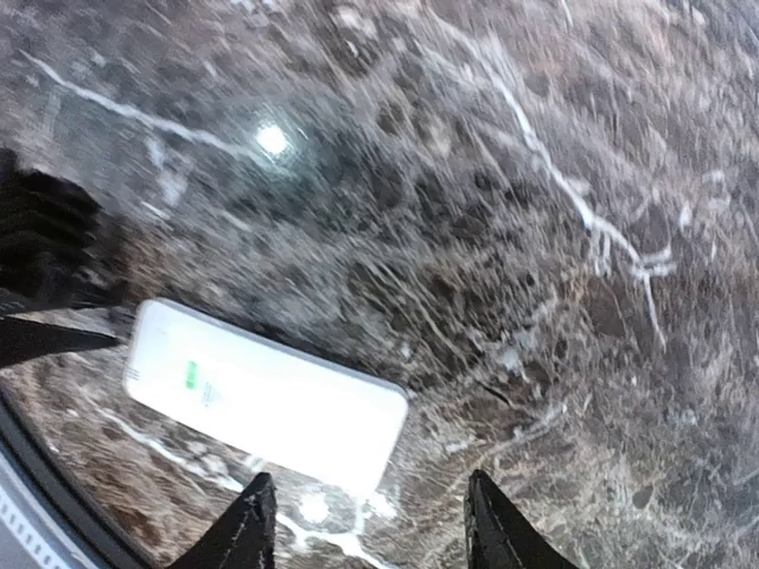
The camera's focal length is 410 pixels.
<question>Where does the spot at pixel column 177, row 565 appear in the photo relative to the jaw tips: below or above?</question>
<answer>below</answer>
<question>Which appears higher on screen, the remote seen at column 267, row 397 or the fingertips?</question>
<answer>the remote seen at column 267, row 397</answer>
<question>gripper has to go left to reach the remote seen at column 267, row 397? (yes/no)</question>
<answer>yes</answer>
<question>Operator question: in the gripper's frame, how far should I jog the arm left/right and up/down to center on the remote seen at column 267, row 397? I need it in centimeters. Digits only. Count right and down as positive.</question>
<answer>[-4.7, 3.6]</answer>
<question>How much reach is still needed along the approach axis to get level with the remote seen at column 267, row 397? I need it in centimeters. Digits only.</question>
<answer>7.6</answer>
